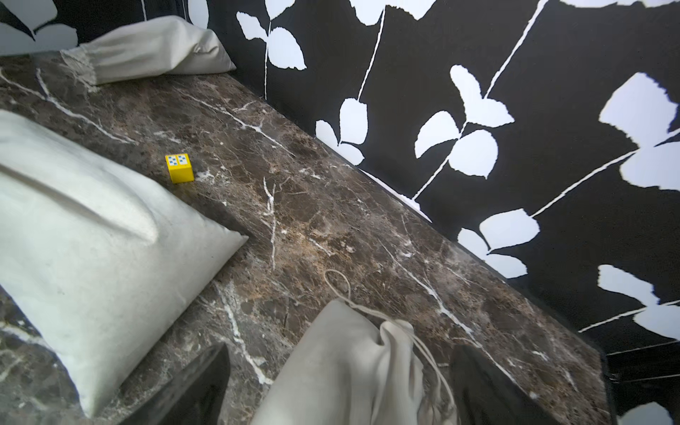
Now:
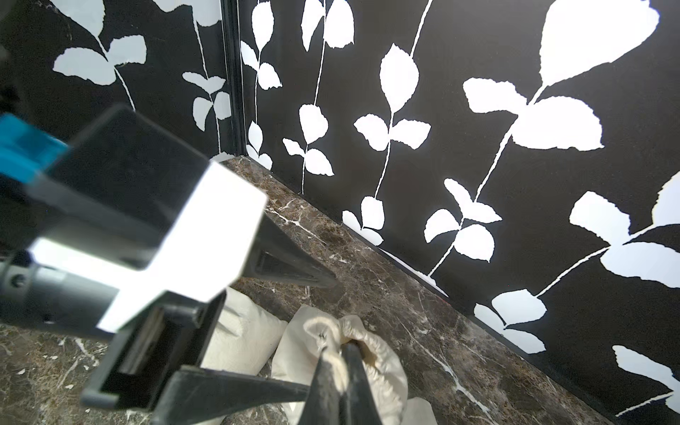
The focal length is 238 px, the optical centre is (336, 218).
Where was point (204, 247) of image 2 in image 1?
out of view
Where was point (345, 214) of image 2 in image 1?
[320, 125]
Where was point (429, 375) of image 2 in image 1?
[412, 299]
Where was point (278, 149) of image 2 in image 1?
[230, 30]
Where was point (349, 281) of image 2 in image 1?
[323, 199]
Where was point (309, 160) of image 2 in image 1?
[273, 46]
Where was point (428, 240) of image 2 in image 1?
[418, 155]
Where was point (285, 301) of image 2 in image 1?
[240, 217]
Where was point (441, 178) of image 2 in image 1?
[448, 66]
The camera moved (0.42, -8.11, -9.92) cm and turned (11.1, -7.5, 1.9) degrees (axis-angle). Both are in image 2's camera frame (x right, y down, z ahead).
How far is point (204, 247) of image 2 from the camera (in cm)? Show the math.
In image 1: out of view, so can't triangulate
Depth ≈ 6.2 cm
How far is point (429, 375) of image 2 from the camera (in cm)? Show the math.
In image 1: (412, 299)
Lens distortion: small, but non-square pixels can throw off triangulation
Depth ≈ 42.4 cm
